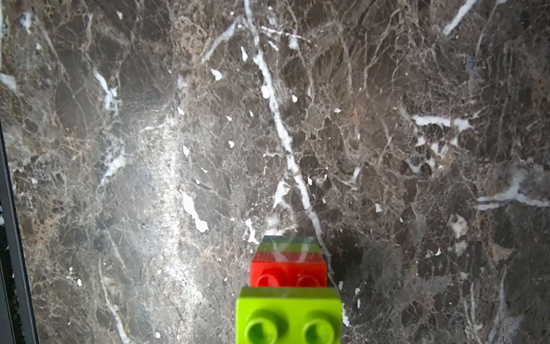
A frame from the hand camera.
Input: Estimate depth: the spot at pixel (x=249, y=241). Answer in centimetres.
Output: Around 21.1 centimetres
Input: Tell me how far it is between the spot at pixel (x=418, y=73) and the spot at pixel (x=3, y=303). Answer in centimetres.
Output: Around 35.3 centimetres
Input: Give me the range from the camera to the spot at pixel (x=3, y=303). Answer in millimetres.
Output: Around 225 millimetres
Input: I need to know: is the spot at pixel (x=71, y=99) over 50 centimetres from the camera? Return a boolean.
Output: False
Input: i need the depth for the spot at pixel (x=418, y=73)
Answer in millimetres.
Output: Around 204 millimetres
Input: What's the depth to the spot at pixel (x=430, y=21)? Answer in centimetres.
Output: Around 20.4 centimetres
